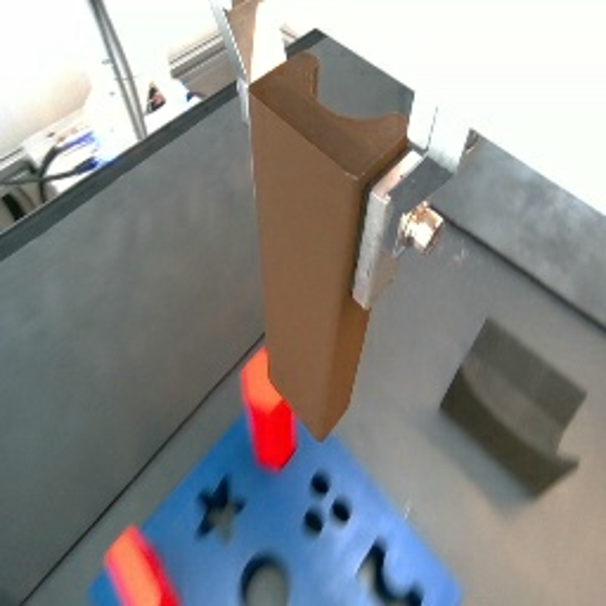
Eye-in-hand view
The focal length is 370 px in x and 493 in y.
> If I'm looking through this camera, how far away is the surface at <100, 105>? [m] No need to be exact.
about 0.54 metres
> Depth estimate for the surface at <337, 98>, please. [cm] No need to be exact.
about 54 centimetres
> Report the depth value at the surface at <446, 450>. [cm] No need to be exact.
about 42 centimetres
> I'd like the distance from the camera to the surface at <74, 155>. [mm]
about 615 millimetres
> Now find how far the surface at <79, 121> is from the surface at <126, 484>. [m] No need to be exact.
about 0.54 metres
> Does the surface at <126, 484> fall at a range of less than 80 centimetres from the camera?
yes
